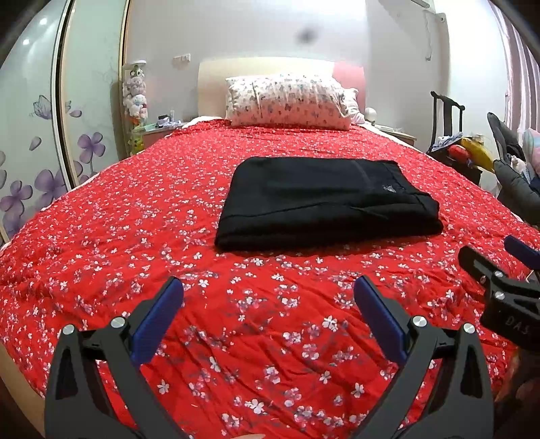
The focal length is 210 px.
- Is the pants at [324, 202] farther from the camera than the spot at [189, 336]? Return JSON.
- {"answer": true}
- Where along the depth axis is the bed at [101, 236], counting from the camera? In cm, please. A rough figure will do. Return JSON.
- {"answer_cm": 23}
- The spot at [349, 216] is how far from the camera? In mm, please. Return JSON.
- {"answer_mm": 216}
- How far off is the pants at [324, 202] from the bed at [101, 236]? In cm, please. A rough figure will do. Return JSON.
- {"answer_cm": 31}
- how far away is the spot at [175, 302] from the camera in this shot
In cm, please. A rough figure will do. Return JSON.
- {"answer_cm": 10}
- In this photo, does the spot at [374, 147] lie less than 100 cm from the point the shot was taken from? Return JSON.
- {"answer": true}
